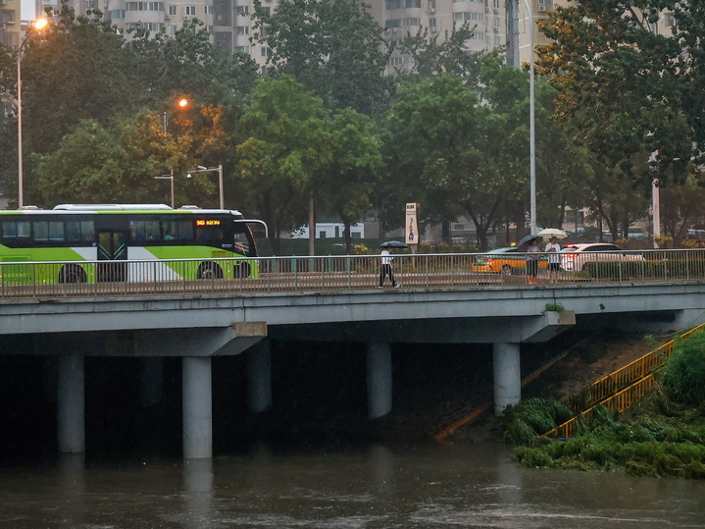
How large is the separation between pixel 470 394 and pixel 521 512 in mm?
14142

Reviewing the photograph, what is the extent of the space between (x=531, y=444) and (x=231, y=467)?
7913 millimetres

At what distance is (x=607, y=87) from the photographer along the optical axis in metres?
50.8

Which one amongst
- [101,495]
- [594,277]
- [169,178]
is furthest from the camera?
[169,178]

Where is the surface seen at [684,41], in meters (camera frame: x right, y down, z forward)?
(12.23, -8.19, 49.00)

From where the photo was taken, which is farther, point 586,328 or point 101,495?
point 586,328

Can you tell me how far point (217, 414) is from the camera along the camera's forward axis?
43.5 meters

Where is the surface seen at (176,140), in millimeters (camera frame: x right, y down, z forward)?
(-9931, -6995, 76371)

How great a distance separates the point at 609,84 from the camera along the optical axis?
50.6 m

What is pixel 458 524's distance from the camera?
1027 inches

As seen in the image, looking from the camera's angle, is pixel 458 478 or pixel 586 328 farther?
pixel 586 328

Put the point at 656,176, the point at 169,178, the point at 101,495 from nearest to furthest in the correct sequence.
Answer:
the point at 101,495
the point at 656,176
the point at 169,178

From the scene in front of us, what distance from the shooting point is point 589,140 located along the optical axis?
171 ft

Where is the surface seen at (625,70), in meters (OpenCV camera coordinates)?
(10.05, -7.16, 49.19)

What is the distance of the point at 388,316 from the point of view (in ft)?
121

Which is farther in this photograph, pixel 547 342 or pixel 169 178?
pixel 169 178

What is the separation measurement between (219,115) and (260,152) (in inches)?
152

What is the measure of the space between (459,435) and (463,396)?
2714 mm

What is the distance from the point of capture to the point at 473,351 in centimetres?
4331

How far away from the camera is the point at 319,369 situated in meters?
45.3

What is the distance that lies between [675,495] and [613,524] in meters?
3.61

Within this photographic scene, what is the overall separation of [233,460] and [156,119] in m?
39.8

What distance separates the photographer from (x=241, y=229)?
45948 mm
